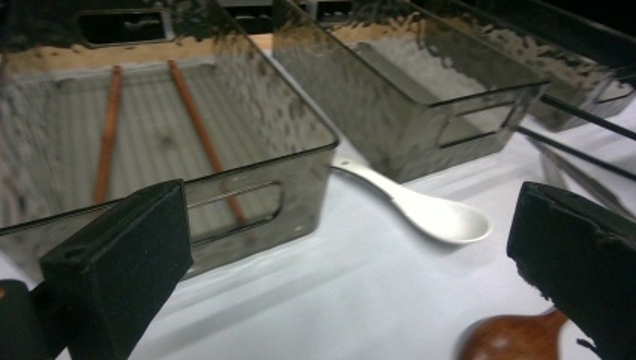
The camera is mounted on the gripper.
**Question:** Tell me the distance between the camera and point (x=497, y=245). I need it in cm.
**Answer:** ~23.7 cm

**Question:** In terms of distance to the camera, which is greater: point (x=249, y=300) or point (x=126, y=101)?
**Answer:** point (x=126, y=101)

**Question:** How far from point (x=146, y=114) is point (x=497, y=245)? I need it in cm.
**Answer:** ~30.9 cm

**Question:** Estimate the camera's range to point (x=515, y=90). I need it in cm.
**Answer:** ~25.3 cm

